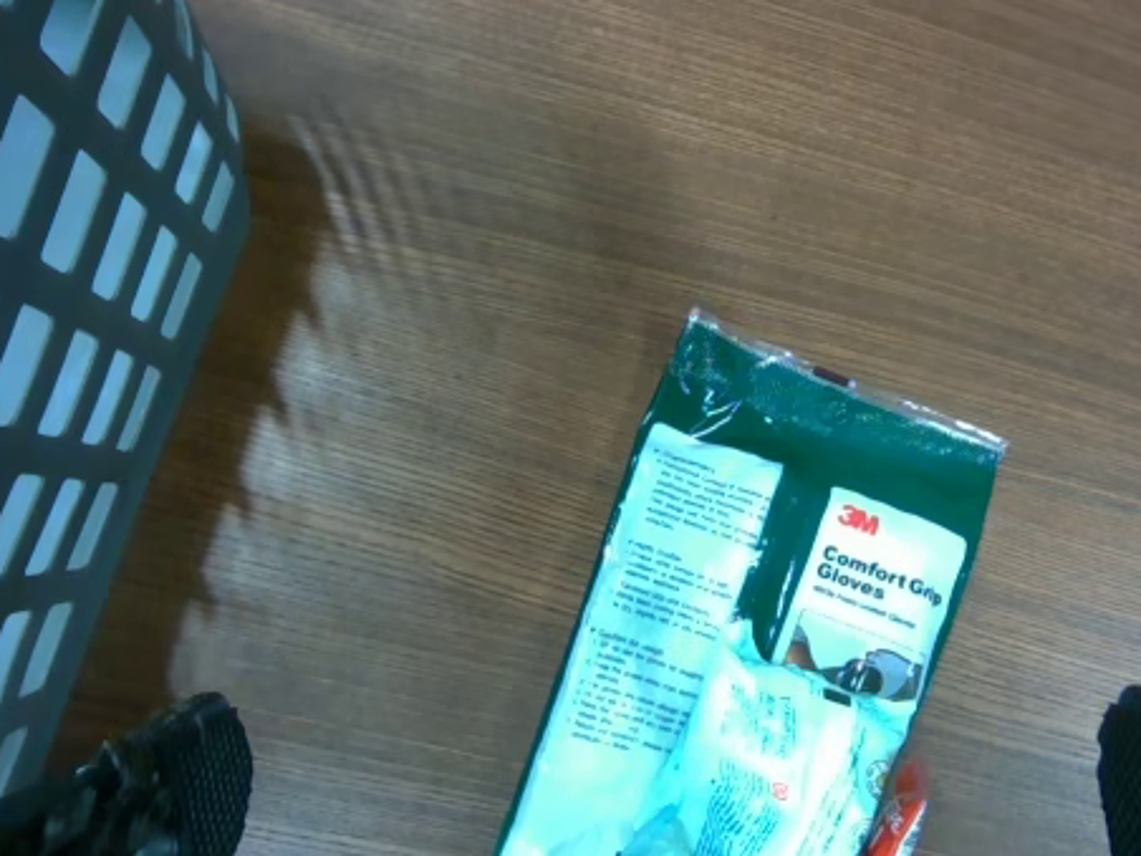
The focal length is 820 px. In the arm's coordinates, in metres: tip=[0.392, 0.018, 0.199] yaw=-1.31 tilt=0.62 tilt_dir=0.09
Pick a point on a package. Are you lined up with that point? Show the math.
Package: pixel (793, 531)
Going straight down, the gripper lands at: (603, 626)
Error right in the image ≈ 0.068 m
Error up in the image ≈ 0.035 m
Image right, in the arm's axes = (cos(yaw), sin(yaw)) = (cos(-1.31), sin(-1.31)) = (0.258, -0.966)
Image up, in the arm's axes = (-sin(yaw), cos(yaw)) = (0.966, 0.258)
Move = error right × image right + error up × image up = 0.068 × (0.258, -0.966) + 0.035 × (0.966, 0.258) = (0.051, -0.057) m
Goal = tip + move = (0.392, 0.018) + (0.051, -0.057) = (0.443, -0.039) m
Distance to move = √(0.051² + (-0.057)²) = 0.076 m
Lined up (within 0.02 m)? 0.076 ≥ 0.02, so no
